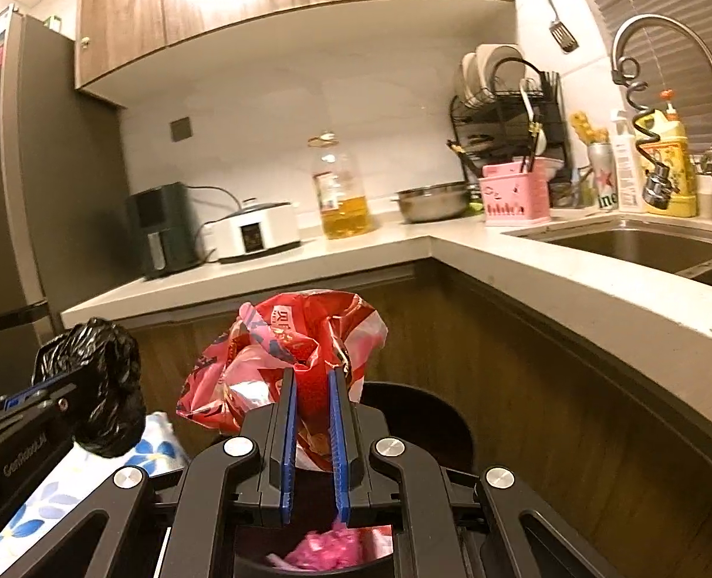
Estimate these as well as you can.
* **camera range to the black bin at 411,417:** 13 in
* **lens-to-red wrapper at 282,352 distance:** 5 in
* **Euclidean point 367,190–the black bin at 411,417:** 43 in
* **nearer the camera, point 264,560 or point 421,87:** point 264,560
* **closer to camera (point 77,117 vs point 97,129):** point 77,117
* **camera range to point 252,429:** 3 in
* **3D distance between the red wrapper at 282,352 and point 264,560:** 13 in
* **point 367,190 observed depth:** 51 in
